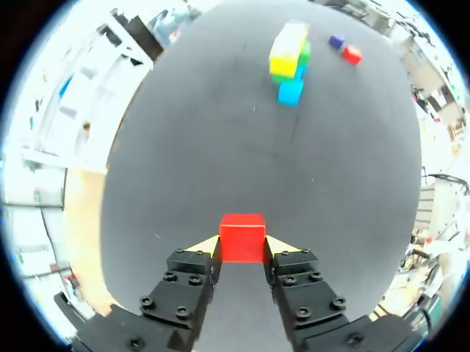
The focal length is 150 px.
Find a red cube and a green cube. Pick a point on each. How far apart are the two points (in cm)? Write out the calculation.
Red cube: at (242, 234), depth ~ 9.8 cm
Green cube: at (304, 58), depth ~ 15.9 cm
Gap in the image plane ~ 23.0 cm
Depth gap = 15.9 - 9.8 = 6.1 cm
Total distance = sqrt(gap in the image plane**2 + depth gap**2) = sqrt(23.0**2 + 6.1**2) = 23.8 cm
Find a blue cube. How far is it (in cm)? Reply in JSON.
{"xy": [289, 89], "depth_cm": 18.1}
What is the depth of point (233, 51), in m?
0.234
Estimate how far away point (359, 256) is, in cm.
17.3
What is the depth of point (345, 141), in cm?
19.4
